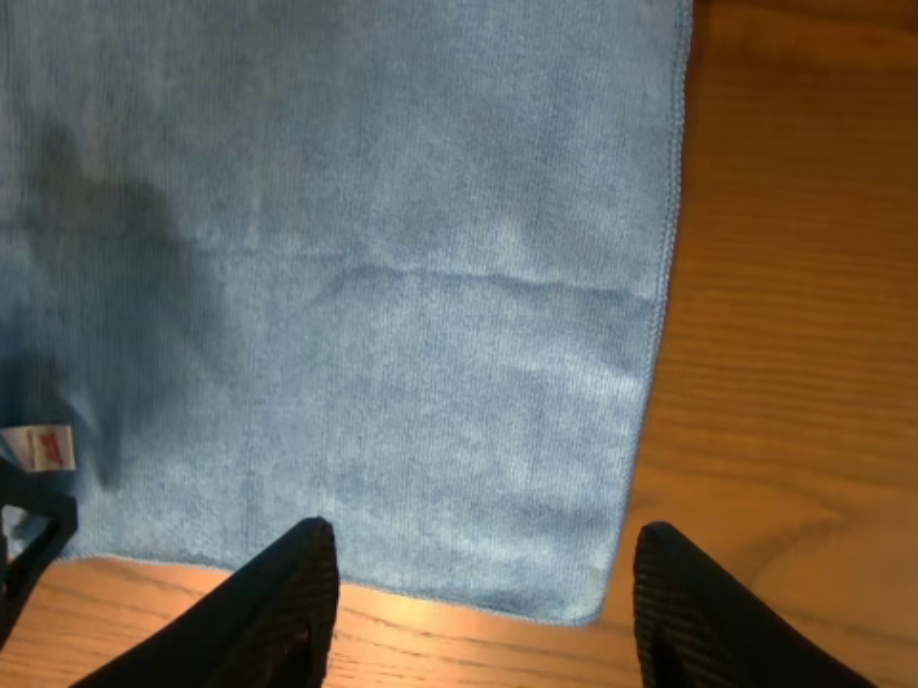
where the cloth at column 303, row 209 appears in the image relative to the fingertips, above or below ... above
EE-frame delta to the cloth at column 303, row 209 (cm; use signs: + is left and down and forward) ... (+7.5, -1.5, +18.3)
